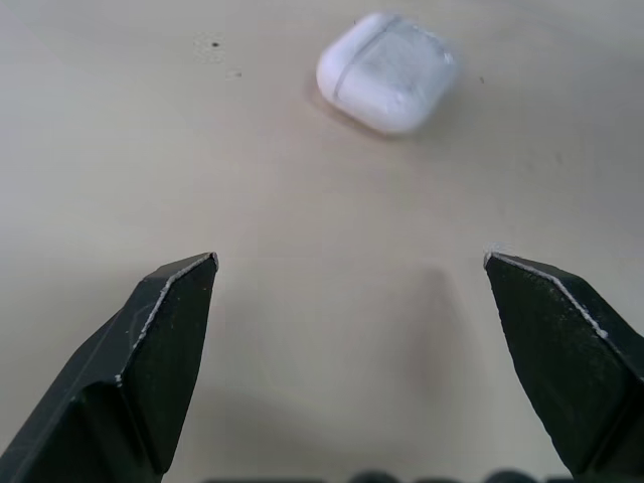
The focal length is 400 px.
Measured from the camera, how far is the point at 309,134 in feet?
0.45

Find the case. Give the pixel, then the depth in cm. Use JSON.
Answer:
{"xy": [387, 72], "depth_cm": 14.0}

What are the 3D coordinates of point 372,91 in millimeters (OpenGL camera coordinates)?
(17, 52, -136)

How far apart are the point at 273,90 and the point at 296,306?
3.32 inches

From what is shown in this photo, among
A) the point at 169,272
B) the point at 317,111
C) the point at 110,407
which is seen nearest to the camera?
the point at 110,407

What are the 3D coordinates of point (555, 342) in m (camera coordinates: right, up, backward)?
(0.043, -0.019, -0.072)

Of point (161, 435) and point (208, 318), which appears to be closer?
point (161, 435)

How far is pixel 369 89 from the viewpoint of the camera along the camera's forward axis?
0.448ft

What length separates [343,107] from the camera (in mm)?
143

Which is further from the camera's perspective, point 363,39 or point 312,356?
point 363,39

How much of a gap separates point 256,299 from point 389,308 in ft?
0.12

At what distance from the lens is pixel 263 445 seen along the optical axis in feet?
0.27

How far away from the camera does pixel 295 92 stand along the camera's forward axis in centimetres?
14.7

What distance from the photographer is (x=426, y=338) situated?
0.11 m

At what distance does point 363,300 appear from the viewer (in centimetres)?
11.1

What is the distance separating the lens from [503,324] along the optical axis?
9.0 centimetres

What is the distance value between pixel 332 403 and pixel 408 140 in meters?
0.09
